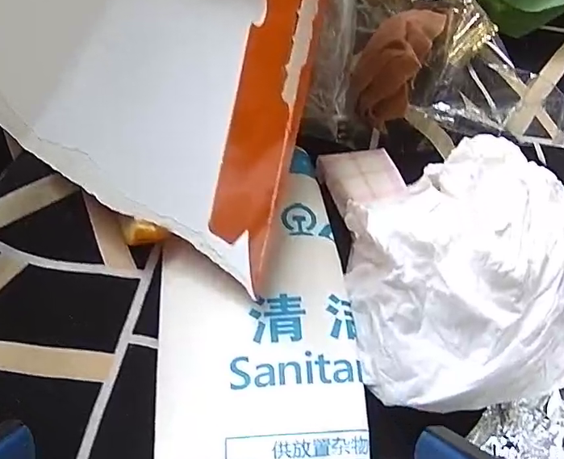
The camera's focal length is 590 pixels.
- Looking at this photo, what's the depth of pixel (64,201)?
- 8 in
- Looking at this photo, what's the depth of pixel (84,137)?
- 8 in
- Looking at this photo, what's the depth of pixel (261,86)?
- 6 in
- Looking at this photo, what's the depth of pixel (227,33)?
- 8 in
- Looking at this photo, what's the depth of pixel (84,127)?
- 8 in
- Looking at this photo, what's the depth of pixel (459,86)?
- 10 in
